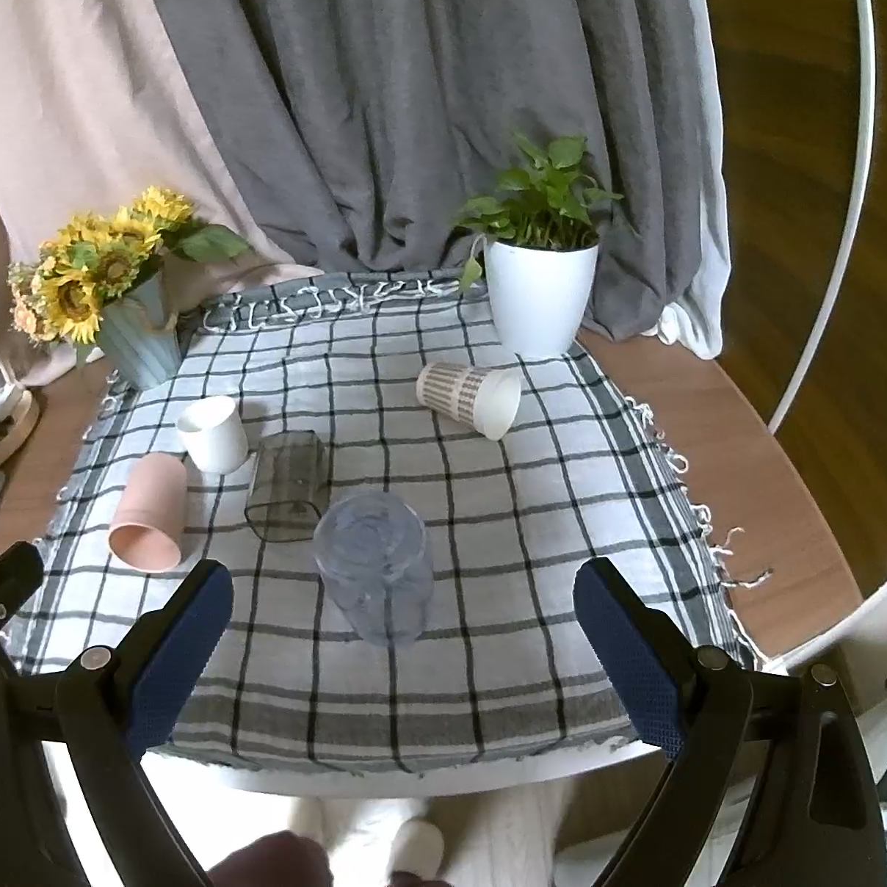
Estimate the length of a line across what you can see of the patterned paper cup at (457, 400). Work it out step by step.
Physical size ≈ 10.7 cm
Edge pixels: (417, 397), (518, 405)
Size in the image = sqrt((518 - 417)^2 + (405 - 397)^2) = 101 px
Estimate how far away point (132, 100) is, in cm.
39.4
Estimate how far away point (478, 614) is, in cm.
33.3
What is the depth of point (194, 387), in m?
0.583
